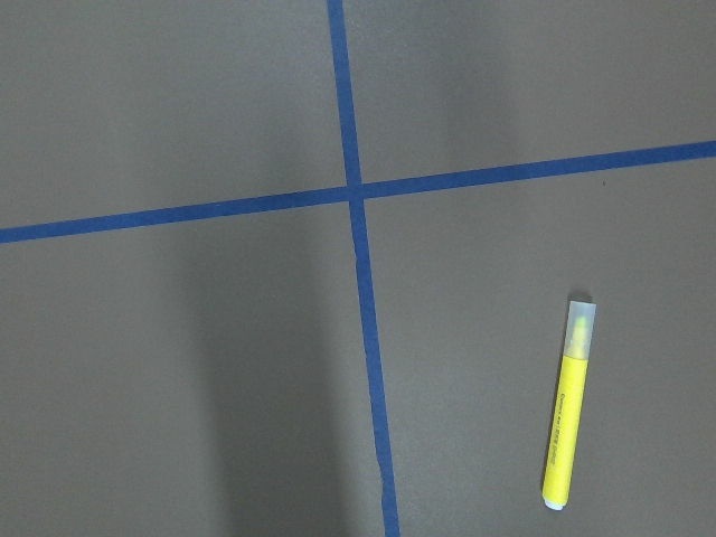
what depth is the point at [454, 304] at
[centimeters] around 34.2 centimeters
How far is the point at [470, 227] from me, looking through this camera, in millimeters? around 339 millimeters
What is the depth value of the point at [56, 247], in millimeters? around 361 millimeters
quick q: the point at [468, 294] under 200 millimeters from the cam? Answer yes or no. no
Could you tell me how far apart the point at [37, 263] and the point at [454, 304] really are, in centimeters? around 29.2 centimeters
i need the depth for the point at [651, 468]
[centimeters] around 33.9 centimeters
